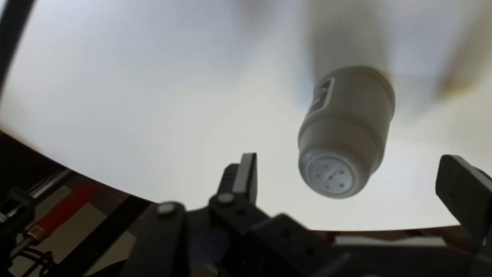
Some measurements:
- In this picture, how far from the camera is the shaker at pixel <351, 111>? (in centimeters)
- Looks like 14.7 cm.
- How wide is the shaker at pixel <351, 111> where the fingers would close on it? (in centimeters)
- Something like 3.9 cm.
